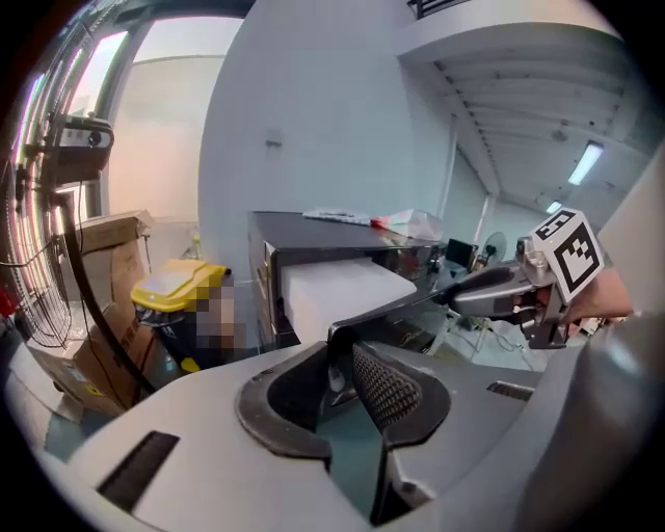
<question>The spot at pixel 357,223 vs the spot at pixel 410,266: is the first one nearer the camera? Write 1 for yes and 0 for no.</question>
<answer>0</answer>
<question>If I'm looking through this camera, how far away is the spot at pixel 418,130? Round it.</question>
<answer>1.12 m</answer>
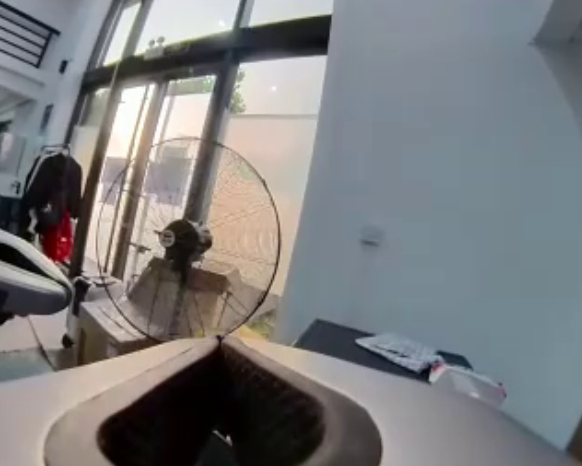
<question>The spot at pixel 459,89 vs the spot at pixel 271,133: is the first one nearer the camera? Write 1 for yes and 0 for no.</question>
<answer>1</answer>
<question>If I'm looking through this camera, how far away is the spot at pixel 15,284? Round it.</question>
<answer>0.14 m</answer>
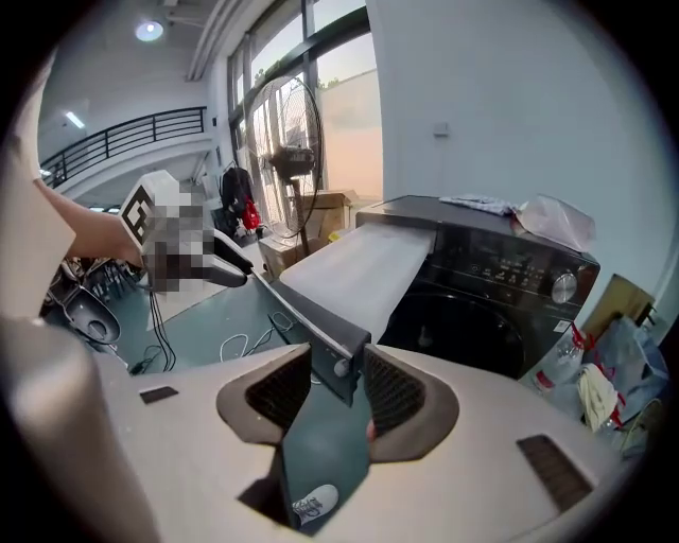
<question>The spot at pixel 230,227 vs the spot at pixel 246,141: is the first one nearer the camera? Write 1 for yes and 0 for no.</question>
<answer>0</answer>
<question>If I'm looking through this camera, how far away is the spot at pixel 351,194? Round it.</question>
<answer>1.42 m</answer>
